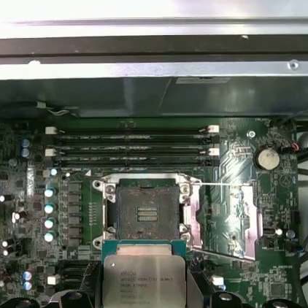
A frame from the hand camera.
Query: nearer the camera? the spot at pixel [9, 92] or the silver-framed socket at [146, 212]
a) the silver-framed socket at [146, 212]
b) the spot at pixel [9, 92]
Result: b
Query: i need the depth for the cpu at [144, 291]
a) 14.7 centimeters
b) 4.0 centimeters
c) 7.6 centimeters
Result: a
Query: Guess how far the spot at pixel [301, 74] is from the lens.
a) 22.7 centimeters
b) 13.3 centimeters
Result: b
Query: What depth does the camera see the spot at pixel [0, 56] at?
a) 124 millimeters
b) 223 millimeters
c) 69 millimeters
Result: a
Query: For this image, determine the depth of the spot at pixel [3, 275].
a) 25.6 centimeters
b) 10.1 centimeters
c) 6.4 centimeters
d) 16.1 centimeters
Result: a
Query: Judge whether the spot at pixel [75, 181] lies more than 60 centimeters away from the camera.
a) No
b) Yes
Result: a
